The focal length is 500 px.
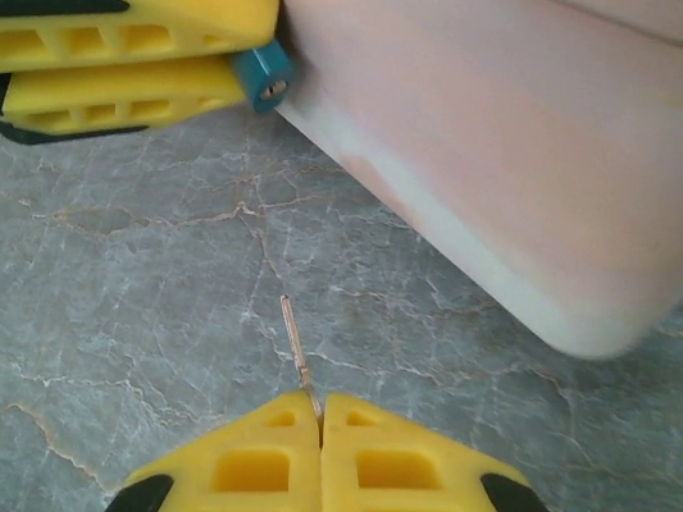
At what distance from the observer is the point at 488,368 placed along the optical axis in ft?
0.53

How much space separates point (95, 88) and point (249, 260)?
11.1 centimetres

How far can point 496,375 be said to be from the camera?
159mm

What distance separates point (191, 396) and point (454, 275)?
11.2 centimetres

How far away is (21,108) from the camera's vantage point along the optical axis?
11.2 centimetres

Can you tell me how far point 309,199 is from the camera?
216 millimetres

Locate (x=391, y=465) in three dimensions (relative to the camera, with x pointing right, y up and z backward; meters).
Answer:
(0.007, -0.030, -0.074)

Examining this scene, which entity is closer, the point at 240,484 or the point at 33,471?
the point at 240,484

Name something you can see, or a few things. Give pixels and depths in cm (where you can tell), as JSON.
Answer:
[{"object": "teal padlock", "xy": [264, 72], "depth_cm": 11.3}, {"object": "tin", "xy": [511, 120]}, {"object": "thin brownish-gold key", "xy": [296, 343]}]

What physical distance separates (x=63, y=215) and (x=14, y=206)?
0.05 m

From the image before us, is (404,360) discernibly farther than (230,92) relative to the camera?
Yes

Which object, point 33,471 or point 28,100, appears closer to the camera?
point 28,100

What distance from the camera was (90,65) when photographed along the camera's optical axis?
0.11 meters

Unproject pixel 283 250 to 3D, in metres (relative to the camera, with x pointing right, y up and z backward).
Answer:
(-0.024, 0.003, -0.210)

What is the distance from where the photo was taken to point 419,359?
0.559 ft

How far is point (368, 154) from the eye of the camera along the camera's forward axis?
127 millimetres

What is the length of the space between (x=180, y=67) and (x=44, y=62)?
3.1 cm

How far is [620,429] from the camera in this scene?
14.2 centimetres
